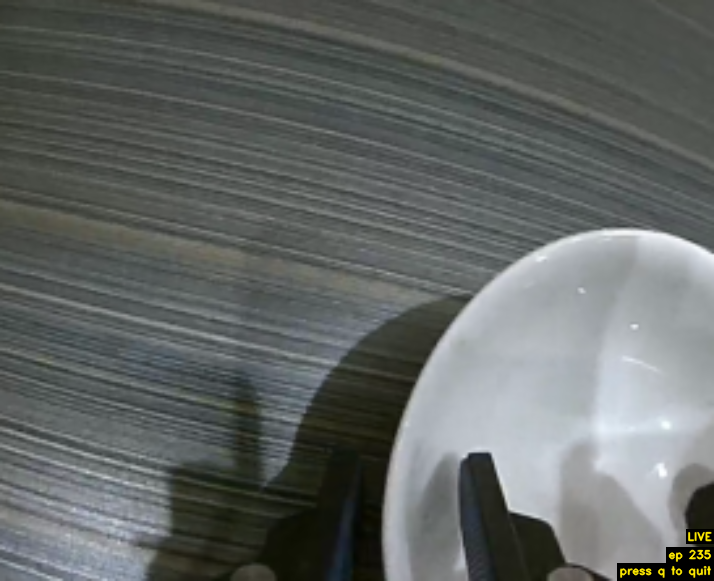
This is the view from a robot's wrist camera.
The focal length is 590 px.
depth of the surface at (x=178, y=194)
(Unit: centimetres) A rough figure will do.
15
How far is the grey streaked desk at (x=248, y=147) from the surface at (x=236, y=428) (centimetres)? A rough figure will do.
7
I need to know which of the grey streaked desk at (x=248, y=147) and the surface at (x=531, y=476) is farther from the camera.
grey streaked desk at (x=248, y=147)
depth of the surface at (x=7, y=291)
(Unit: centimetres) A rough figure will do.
13
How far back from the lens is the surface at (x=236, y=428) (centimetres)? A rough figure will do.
14
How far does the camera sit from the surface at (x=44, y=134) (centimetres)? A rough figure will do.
15
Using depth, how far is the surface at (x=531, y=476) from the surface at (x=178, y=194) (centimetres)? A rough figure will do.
12
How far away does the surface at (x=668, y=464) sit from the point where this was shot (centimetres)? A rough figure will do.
13
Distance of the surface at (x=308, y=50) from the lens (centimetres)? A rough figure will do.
17
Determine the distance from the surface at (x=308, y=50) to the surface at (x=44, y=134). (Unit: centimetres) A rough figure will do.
8
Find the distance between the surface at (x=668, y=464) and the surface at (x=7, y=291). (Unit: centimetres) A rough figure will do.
18
